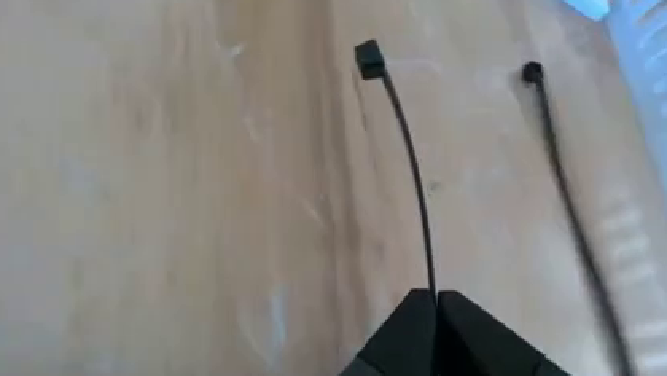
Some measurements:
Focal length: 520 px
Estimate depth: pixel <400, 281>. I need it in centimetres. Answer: 11.7 cm from the camera.
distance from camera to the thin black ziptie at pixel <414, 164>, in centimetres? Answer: About 13.3 cm from the camera.
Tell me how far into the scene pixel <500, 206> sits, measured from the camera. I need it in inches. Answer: 5.7 in from the camera.
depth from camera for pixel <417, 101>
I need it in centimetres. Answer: Roughly 14.4 cm.
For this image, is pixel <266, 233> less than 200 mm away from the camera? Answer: yes
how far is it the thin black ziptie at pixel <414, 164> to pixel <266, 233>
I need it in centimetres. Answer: roughly 4.7 cm
